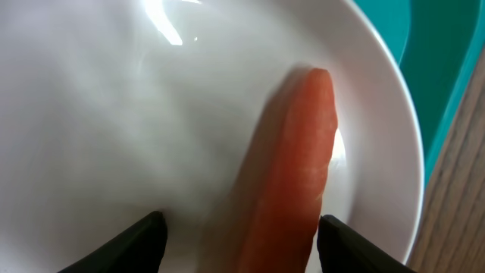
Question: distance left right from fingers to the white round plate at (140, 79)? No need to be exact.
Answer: Left 0.03 meters.

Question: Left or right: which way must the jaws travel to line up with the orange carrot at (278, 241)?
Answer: Right.

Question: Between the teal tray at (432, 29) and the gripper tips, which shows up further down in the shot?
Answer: The gripper tips.

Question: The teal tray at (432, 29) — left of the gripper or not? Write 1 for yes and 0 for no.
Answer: 0

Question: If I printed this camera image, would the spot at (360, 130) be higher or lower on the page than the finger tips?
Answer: Higher.

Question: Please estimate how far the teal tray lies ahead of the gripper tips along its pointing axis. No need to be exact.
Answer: Roughly 0.02 meters.

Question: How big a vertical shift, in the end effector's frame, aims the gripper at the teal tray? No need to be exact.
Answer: Up 0.07 meters.

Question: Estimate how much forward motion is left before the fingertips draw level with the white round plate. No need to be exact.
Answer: Roughly 0.01 meters.

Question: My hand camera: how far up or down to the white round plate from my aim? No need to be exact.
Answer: Up 0.05 meters.

